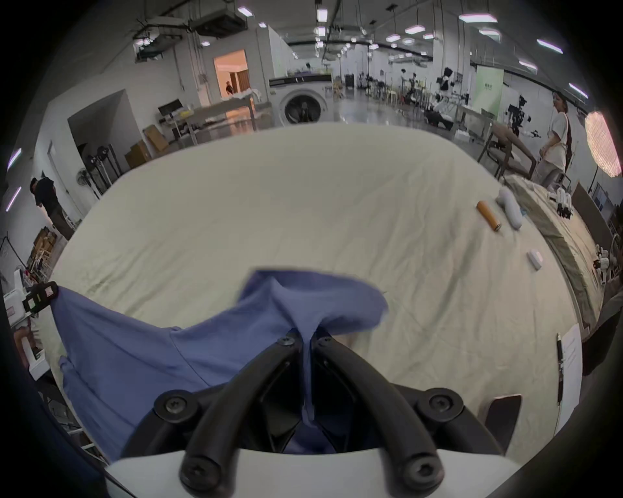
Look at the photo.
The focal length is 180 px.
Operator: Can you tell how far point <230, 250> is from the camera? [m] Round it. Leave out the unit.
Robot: 0.25
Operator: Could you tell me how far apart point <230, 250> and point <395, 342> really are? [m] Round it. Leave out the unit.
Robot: 0.24
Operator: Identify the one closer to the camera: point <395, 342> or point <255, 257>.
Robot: point <395, 342>
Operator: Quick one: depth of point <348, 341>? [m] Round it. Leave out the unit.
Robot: 0.17
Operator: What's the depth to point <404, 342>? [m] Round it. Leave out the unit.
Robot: 0.16
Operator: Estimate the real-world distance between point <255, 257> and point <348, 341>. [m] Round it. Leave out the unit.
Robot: 0.16
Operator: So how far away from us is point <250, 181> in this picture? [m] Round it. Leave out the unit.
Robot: 0.37
